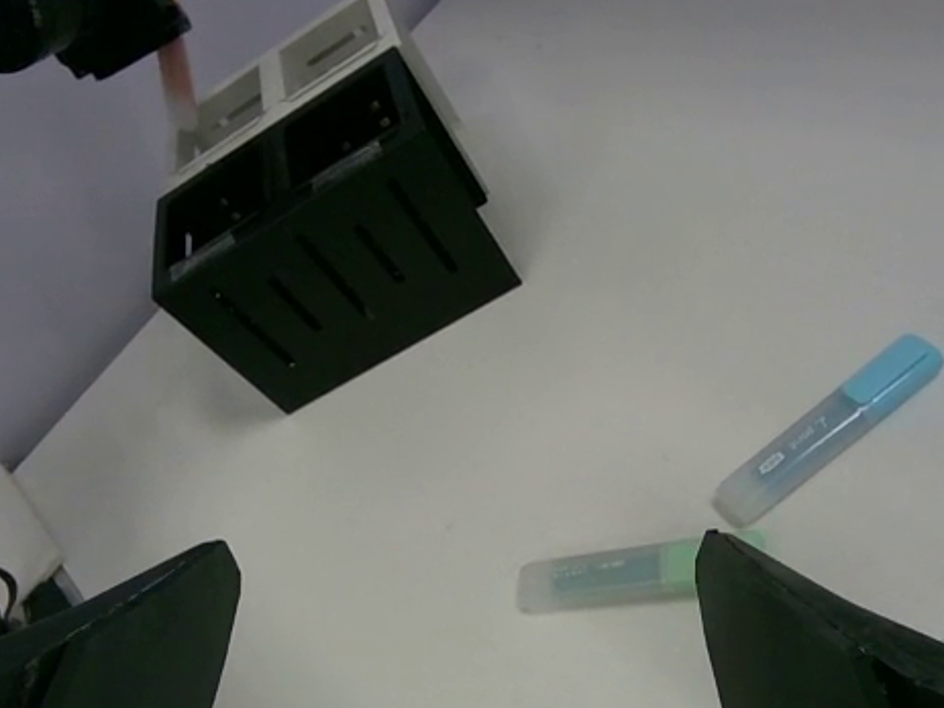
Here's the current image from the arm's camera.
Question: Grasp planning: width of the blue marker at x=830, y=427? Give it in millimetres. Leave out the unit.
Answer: 22

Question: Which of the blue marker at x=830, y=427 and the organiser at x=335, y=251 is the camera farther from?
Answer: organiser

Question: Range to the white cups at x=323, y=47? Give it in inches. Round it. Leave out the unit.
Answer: 22

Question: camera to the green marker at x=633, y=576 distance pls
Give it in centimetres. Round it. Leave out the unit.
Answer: 36

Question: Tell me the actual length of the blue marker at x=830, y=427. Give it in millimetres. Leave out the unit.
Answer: 117

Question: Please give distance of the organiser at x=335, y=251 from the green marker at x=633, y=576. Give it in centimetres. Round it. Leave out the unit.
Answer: 25

